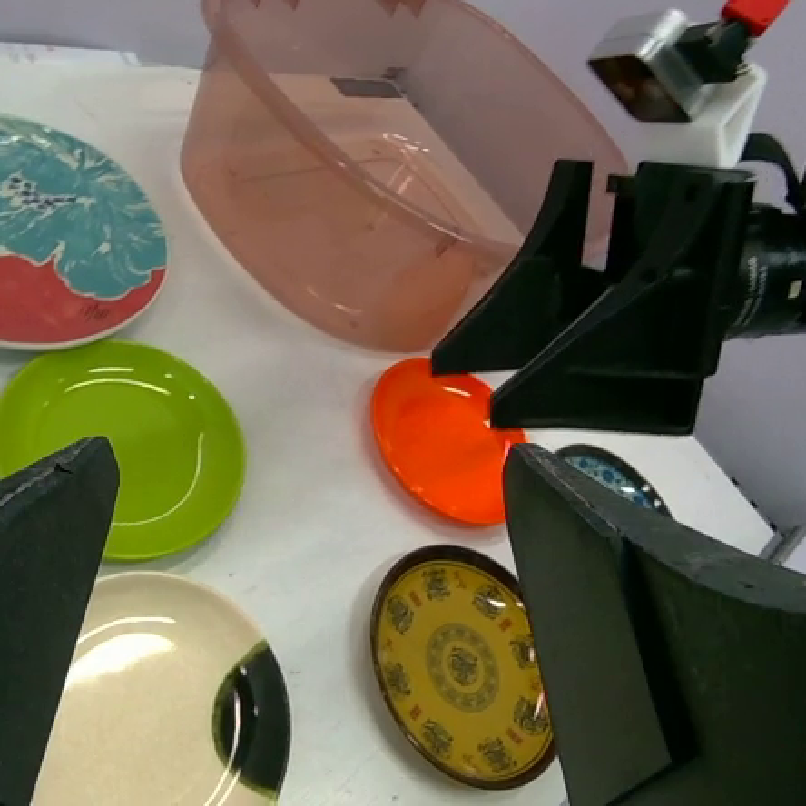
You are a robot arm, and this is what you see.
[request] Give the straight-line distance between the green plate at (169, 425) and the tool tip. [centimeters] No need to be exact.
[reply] 33cm
